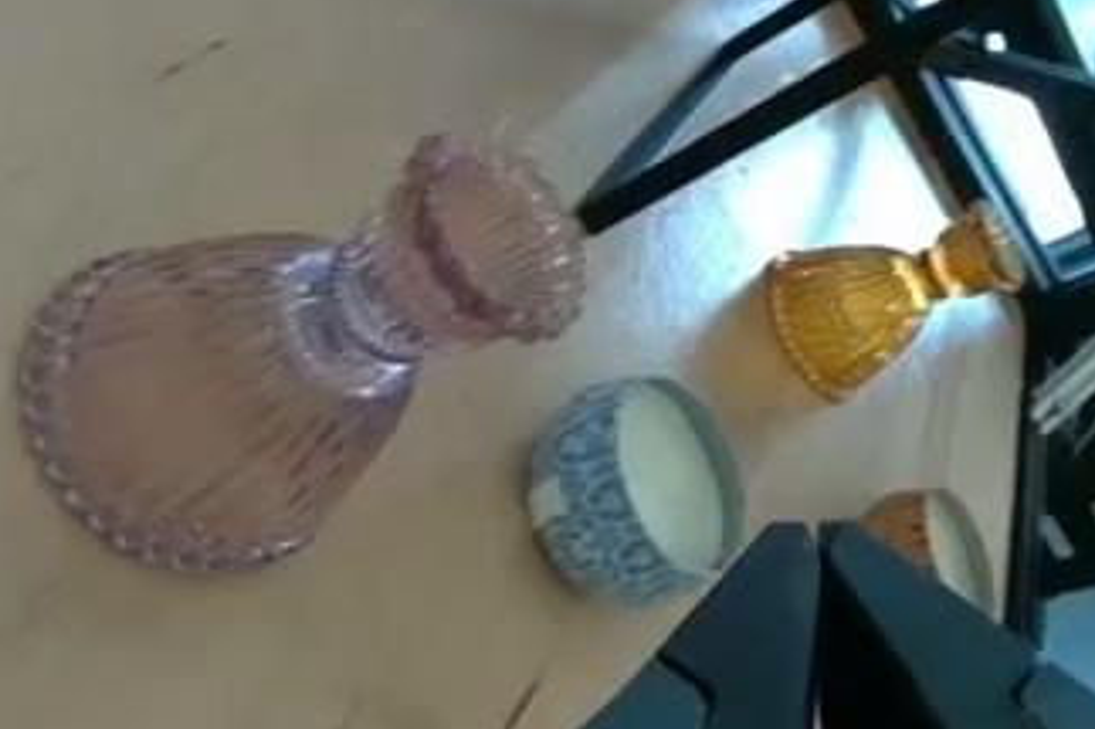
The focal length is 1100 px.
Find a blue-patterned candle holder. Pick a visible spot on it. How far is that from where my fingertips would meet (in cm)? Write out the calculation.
Where the fingertips would meet: at (806, 568), depth ≈ 11.0 cm
Blue-patterned candle holder: at (639, 503), depth ≈ 27.8 cm
Ahead = object depth − fingertip depth = 27.8 − 11.0 = 16.8 cm
Right of the fingertips ≈ -2.7 cm
Down from the fingertips ≈ 1.3 cm
Straight-line distance = √(ahead² + right² + down²) = √(16.8² + (-2.7)² + 1.3²) = 17.1 cm
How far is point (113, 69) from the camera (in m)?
0.237
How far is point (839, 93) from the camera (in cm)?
31.3
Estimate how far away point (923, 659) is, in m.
0.075
